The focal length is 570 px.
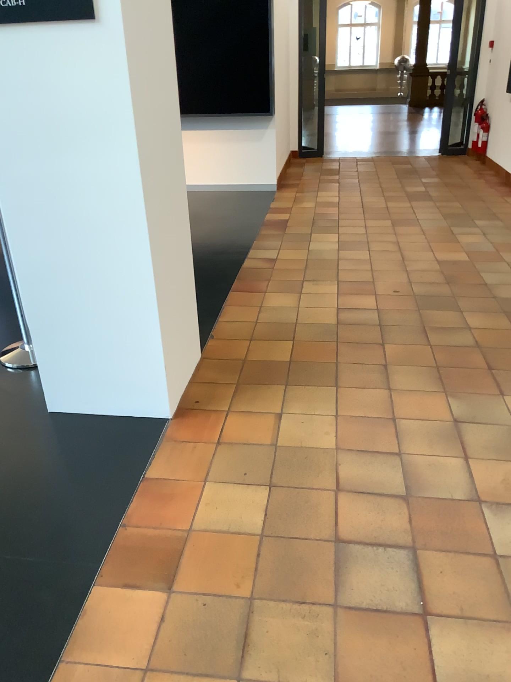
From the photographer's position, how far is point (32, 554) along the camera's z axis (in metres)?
1.87

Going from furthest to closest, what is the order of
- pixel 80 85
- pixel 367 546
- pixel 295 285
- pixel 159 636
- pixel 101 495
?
pixel 295 285 > pixel 101 495 > pixel 80 85 > pixel 367 546 > pixel 159 636

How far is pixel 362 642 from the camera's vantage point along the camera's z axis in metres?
1.56

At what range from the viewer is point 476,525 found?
1919 mm

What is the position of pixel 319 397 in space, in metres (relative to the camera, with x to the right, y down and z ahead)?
(0.31, 0.30, 2.69)

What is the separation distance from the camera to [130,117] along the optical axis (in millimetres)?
2010

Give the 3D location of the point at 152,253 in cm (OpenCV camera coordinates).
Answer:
(-40, -32, 223)

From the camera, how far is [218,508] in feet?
6.66

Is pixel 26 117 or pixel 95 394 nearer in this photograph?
pixel 26 117

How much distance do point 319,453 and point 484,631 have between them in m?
0.89

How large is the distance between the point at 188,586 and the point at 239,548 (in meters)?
0.21

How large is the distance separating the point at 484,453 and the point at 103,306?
1.65 m

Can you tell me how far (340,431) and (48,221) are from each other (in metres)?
1.47

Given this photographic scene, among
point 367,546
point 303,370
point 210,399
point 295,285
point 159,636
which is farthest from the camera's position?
point 295,285

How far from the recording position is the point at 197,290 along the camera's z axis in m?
3.88

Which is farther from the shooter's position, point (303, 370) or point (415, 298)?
point (415, 298)

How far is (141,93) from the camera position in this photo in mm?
2010

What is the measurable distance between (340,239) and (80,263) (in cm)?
307

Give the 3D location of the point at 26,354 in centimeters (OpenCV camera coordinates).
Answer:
(-126, 11, 313)

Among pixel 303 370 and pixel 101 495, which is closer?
pixel 101 495

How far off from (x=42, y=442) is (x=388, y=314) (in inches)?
84.4

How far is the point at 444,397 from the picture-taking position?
2652 millimetres

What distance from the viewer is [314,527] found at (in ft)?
6.35
